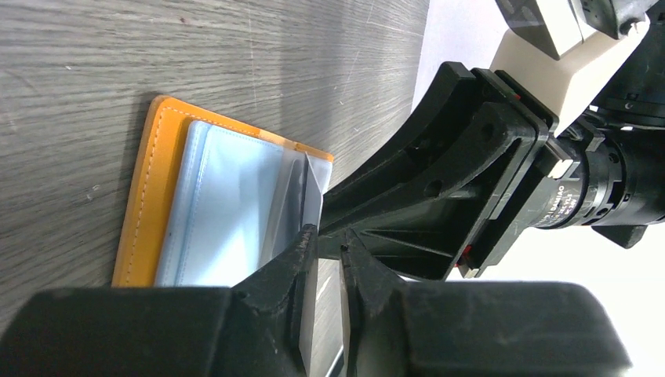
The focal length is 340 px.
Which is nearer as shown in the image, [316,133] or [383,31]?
[316,133]

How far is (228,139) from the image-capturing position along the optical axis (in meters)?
0.134

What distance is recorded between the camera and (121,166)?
0.333 ft

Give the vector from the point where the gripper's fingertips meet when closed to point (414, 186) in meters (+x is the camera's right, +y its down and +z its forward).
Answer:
(0.041, -0.020, 0.010)

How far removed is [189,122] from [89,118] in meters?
0.032

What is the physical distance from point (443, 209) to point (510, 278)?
479 mm

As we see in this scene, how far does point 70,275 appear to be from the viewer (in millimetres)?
95

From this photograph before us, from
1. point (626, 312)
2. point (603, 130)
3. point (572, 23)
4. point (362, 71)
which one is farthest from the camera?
point (626, 312)

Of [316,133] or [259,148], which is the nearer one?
[259,148]

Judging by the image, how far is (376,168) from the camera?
7.31 inches

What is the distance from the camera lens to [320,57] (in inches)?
7.96

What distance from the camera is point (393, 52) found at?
1.125 feet

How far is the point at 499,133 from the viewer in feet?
0.427

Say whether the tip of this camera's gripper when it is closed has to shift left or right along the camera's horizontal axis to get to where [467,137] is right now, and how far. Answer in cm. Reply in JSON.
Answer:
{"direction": "right", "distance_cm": 6.0}

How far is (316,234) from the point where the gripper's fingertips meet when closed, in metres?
0.010

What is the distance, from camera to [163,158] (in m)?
0.111

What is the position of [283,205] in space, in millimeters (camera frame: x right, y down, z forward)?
(-26, 8, 178)

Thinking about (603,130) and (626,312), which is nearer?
(603,130)

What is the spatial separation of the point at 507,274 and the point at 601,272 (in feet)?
0.414

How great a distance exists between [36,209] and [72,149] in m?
0.017

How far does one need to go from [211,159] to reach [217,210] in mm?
21

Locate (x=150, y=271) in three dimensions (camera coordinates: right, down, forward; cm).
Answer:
(-6.3, 2.8, 11.7)

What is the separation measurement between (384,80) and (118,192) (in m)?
0.283

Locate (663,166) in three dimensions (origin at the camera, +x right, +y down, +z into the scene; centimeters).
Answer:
(17.0, -1.2, 17.2)

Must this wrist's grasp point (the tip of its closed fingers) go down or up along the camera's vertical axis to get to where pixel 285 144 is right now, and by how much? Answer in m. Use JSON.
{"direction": "up", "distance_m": 0.043}

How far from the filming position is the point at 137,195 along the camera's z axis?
4.18 inches

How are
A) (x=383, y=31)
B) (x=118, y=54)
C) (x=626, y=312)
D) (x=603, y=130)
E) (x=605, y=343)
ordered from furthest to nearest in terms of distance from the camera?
(x=626, y=312) > (x=383, y=31) > (x=603, y=130) > (x=118, y=54) > (x=605, y=343)
